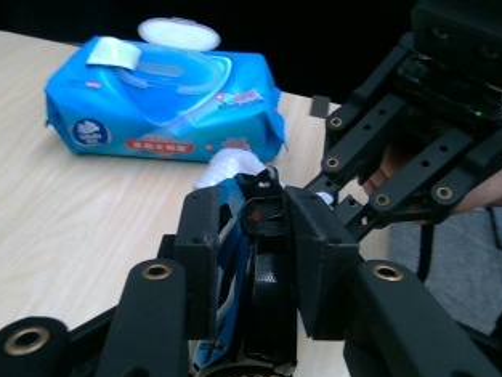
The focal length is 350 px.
The longest side of the blue wipes packet is approximately 19.9 centimetres.
